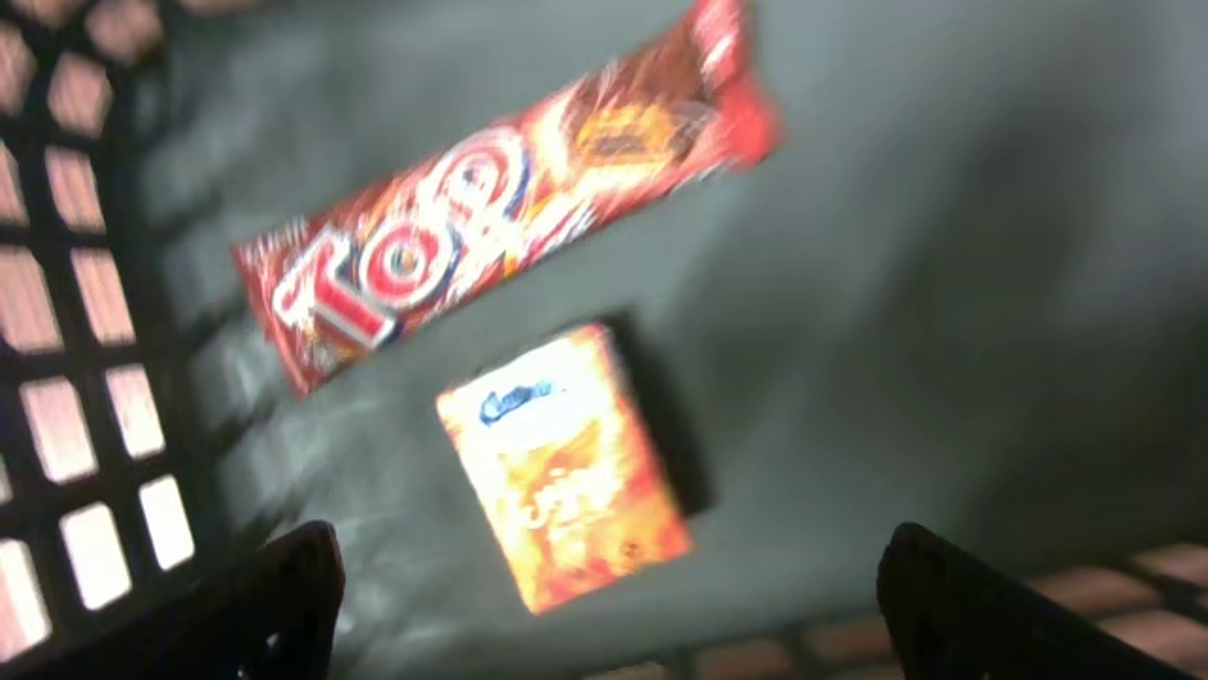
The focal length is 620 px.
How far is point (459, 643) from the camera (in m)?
0.213
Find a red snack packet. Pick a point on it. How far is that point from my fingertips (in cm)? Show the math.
Where the fingertips would meet: pixel (602, 558), depth ≈ 9.5 cm
Red snack packet: pixel (363, 271), depth ≈ 18.8 cm
Ahead = object depth − fingertip depth = 18.8 − 9.5 = 9.3 cm
Right of the fingertips ≈ -7.4 cm
Down from the fingertips ≈ -5.5 cm
Straight-line distance = √(ahead² + right² + down²) = √(9.3² + (-7.4)² + (-5.5)²) = 13.1 cm
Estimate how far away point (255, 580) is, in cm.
7.7
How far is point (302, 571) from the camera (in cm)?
8.8
